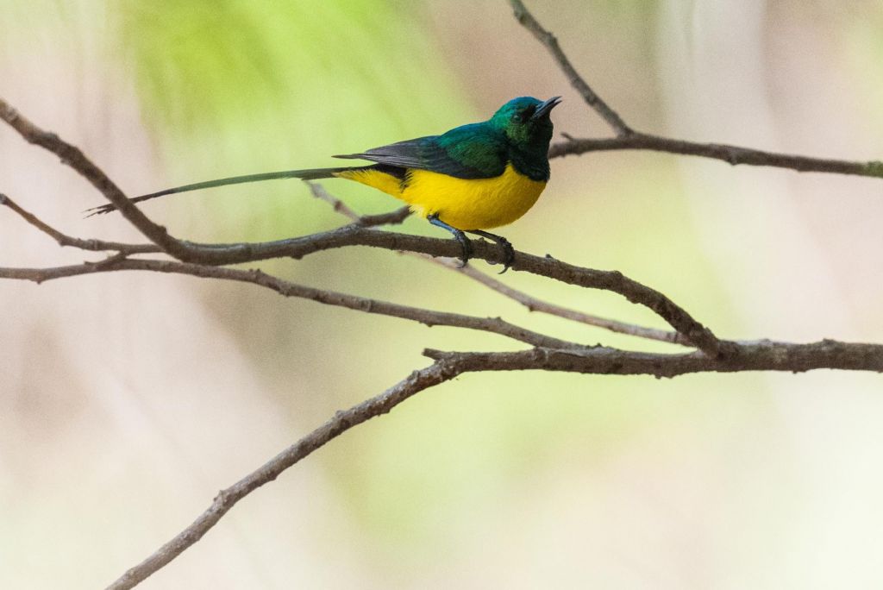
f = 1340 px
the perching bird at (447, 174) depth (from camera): 437 mm.
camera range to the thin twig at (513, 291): 438 mm.
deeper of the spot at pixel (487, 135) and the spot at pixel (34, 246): The spot at pixel (34, 246).
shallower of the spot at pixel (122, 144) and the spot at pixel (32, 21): The spot at pixel (32, 21).
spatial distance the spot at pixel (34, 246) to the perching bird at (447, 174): 185 mm.
